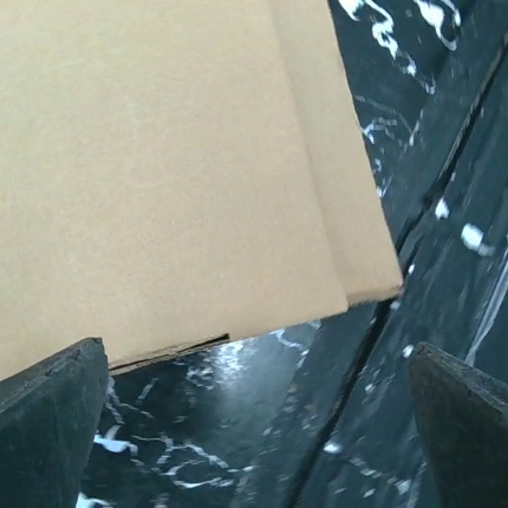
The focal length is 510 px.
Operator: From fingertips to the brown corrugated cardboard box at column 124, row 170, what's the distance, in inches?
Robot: 4.6
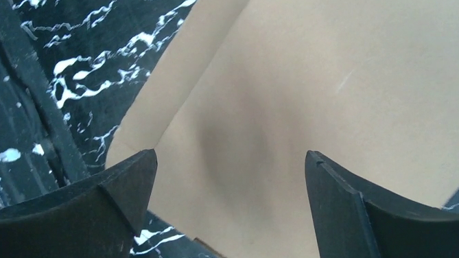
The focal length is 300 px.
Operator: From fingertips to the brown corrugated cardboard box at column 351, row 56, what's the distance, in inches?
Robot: 4.0
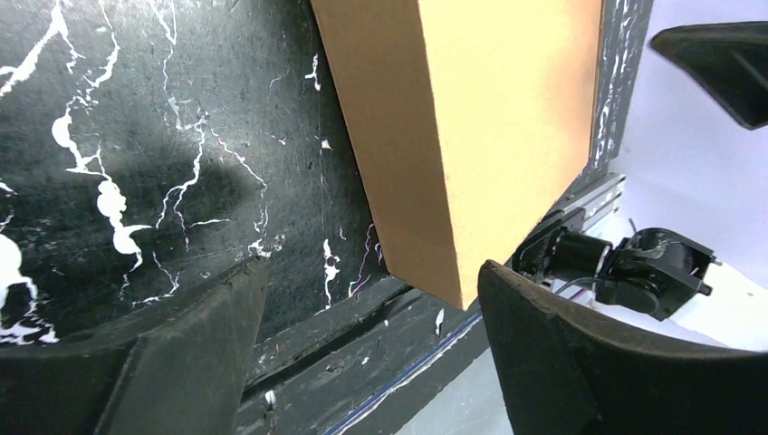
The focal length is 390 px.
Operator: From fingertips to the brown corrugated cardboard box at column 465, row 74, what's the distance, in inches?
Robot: 3.5
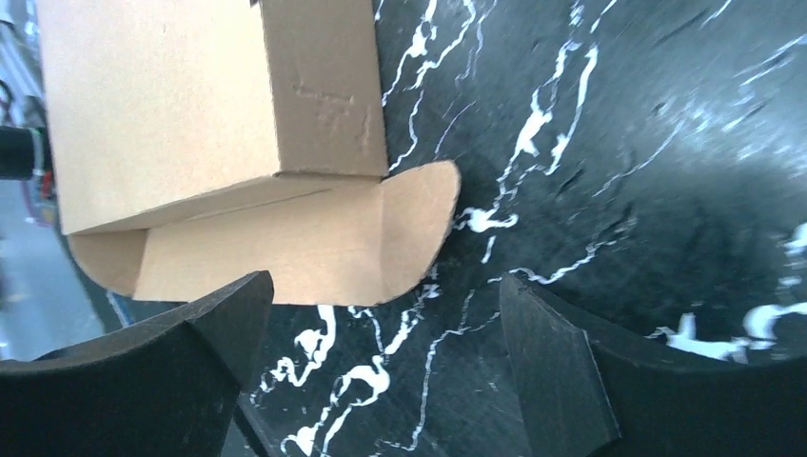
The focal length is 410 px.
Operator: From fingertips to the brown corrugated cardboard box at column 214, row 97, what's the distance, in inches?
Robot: 4.0
